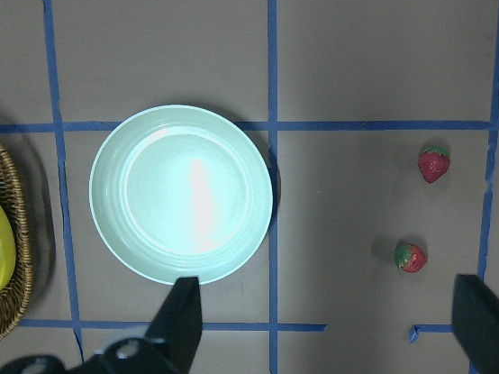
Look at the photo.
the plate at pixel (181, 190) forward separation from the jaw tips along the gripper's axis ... 30.7 centimeters.
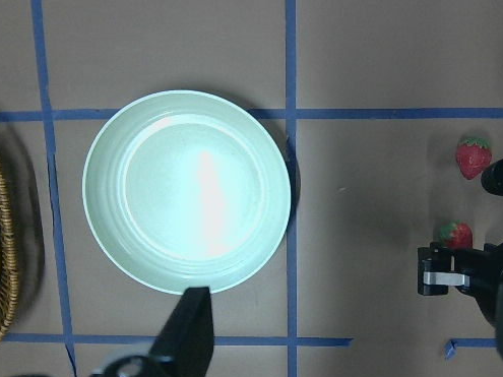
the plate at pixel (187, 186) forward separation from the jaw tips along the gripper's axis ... 30.5 centimeters.
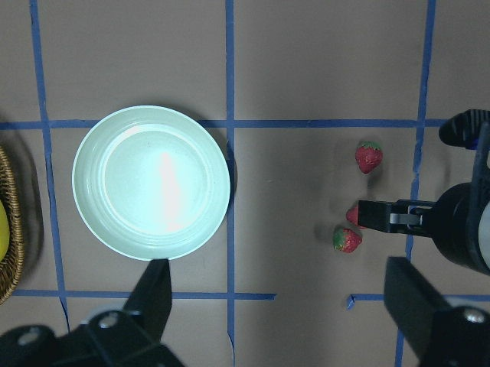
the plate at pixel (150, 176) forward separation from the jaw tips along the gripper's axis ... 30.4 centimeters.
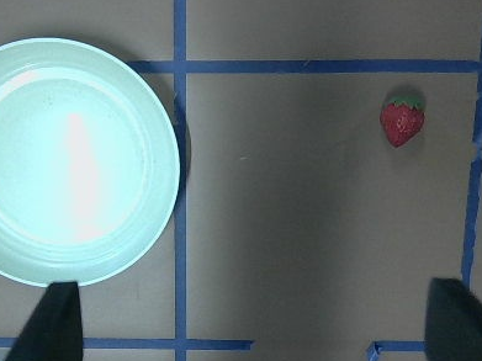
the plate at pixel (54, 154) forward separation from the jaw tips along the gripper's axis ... 30.5 centimeters.
